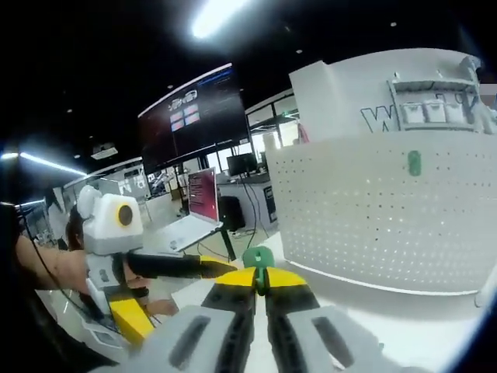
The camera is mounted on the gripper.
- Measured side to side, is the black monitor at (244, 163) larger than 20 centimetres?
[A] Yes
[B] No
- [A]
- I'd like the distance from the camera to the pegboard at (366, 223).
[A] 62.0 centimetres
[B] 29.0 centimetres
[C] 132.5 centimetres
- [B]
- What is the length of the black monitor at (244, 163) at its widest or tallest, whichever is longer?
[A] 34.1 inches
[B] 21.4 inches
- [B]
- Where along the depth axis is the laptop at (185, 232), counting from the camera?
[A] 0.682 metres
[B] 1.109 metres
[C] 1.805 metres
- [A]
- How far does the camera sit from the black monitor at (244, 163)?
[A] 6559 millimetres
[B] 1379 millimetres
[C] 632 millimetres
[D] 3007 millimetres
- [D]
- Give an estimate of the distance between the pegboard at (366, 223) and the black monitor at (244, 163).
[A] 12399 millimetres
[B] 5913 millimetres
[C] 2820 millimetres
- [C]
